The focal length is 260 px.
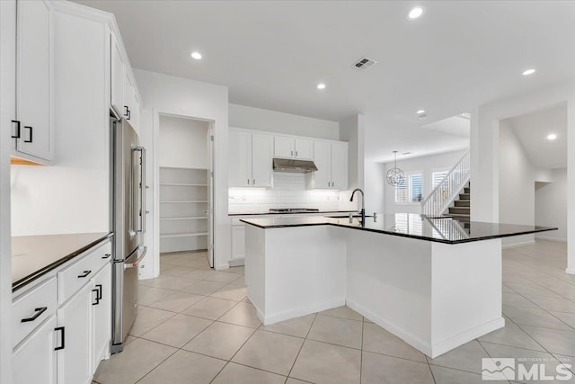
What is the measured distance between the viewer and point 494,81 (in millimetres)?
3838

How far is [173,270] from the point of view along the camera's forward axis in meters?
4.05

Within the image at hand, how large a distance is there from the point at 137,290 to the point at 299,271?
5.11 feet

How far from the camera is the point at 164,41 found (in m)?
2.93

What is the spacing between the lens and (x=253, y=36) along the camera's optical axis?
2.83 metres

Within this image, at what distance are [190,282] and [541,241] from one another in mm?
8636

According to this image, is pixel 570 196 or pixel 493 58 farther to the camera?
pixel 570 196

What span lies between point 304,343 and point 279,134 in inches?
146

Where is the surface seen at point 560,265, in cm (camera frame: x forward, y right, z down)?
(433, 460, 124)

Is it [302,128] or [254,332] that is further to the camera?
[302,128]

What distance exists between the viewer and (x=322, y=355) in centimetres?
188

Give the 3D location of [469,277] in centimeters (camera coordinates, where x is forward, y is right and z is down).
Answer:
(204, 144, 68)

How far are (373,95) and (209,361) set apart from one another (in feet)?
14.4

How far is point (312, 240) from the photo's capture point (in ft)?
8.54

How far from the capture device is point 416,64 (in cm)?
337

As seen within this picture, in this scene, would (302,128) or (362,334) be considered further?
(302,128)

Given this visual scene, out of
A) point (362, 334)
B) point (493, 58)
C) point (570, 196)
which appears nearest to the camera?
point (362, 334)

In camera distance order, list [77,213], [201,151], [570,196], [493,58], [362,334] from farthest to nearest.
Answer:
[201,151] → [570,196] → [493,58] → [362,334] → [77,213]

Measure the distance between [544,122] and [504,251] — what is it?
2.89m

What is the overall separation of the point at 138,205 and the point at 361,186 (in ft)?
14.0

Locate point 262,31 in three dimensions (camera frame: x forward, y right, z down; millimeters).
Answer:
(2732, -263, -1710)

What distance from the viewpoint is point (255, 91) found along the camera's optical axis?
14.0 ft

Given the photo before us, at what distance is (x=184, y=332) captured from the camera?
2229mm
